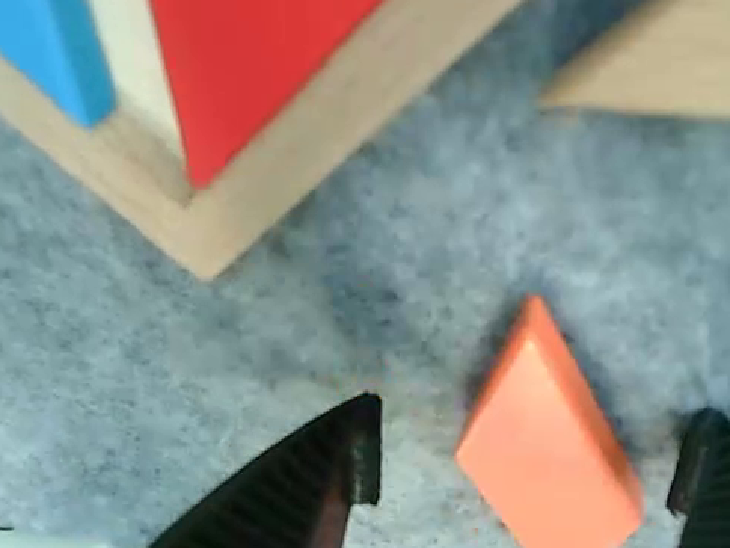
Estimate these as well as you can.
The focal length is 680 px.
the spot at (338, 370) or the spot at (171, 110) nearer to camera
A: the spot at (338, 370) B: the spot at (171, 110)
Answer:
B
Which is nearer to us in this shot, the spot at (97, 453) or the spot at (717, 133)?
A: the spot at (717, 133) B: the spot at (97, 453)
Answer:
A
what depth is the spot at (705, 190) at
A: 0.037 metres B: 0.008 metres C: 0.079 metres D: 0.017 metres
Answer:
C
